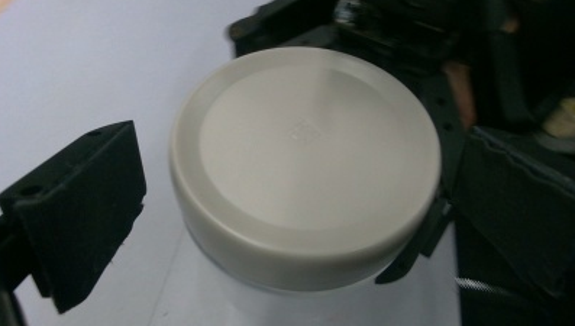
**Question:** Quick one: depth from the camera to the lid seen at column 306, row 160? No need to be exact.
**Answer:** 9 centimetres

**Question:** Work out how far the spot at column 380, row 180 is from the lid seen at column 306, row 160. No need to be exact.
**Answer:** 2 centimetres

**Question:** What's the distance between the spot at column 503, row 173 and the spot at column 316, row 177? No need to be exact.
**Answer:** 4 centimetres

